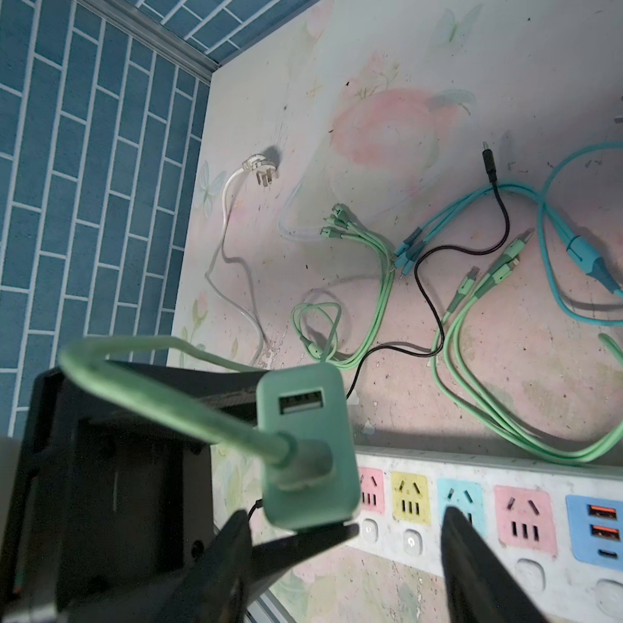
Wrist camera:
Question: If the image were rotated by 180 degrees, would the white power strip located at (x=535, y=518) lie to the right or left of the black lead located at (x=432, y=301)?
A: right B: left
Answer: B

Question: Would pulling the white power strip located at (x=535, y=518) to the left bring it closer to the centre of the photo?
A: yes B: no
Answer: A

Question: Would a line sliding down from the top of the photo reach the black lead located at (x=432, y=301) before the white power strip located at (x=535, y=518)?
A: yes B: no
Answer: A

